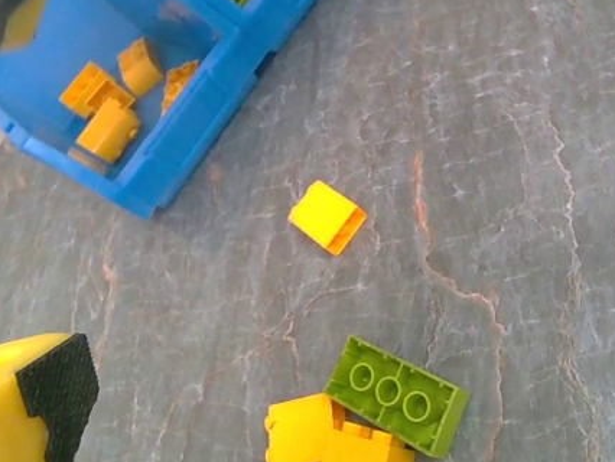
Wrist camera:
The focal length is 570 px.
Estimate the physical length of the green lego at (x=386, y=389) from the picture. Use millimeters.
~65 mm
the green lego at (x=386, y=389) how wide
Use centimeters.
~3.2 cm
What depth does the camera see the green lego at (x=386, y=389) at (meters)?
~0.275 m
